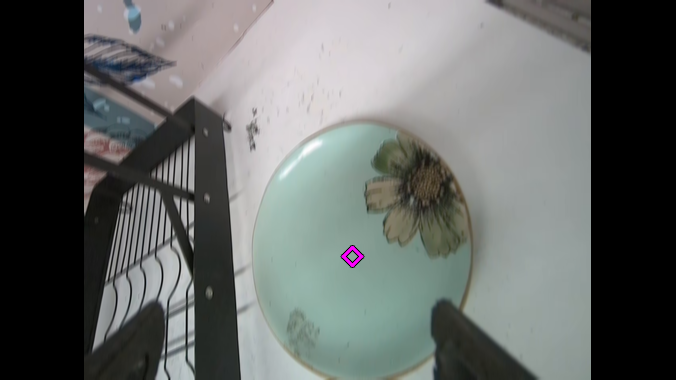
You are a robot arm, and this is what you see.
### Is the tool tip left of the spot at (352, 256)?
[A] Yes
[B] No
A

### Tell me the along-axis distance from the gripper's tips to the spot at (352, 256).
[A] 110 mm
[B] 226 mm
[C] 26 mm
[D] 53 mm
A

